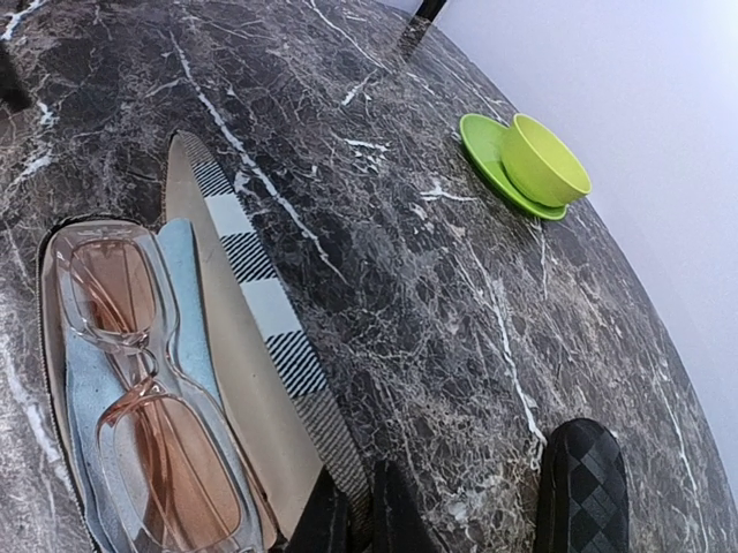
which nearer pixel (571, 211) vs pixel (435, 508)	pixel (435, 508)
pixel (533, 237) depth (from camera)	35.2 cm
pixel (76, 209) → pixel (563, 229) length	44.1 cm
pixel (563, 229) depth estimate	40.0 cm
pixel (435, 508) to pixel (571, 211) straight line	41.3 cm
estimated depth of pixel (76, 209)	16.3 cm
